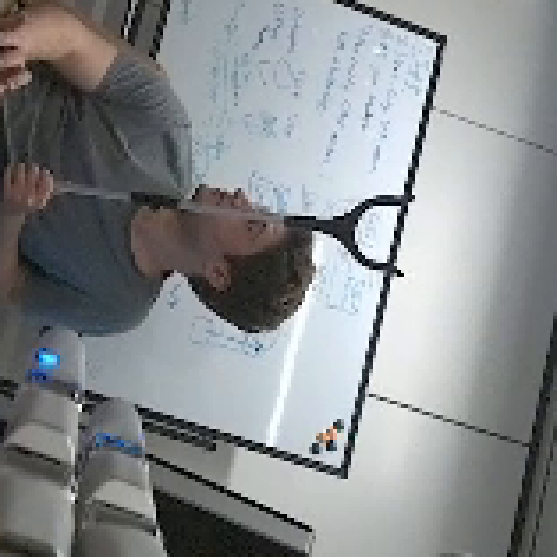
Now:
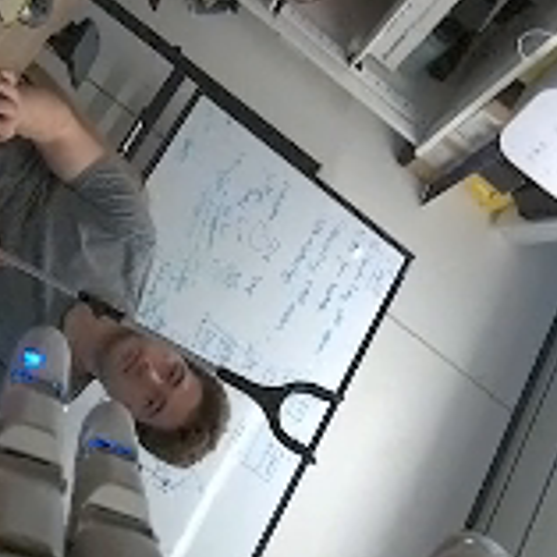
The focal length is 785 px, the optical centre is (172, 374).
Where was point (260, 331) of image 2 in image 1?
[310, 169]
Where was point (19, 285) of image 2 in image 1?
[77, 208]
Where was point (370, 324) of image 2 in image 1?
[418, 123]
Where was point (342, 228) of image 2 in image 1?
[365, 35]
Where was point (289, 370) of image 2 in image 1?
[349, 198]
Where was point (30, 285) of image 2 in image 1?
[87, 205]
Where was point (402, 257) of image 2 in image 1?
[434, 43]
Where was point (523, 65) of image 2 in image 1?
out of view
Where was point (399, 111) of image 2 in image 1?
out of view
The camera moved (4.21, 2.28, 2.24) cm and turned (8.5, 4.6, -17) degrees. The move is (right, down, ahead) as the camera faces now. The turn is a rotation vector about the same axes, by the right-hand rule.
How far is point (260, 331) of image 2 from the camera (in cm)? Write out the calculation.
Same point in image 1: (310, 169)
Lens distortion: small, but non-square pixels can throw off triangulation
Estimated depth ≈ 220.2 cm
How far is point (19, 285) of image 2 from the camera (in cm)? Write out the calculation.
Same point in image 1: (77, 208)
Lens distortion: small, but non-square pixels can throw off triangulation
Estimated depth ≈ 157.4 cm
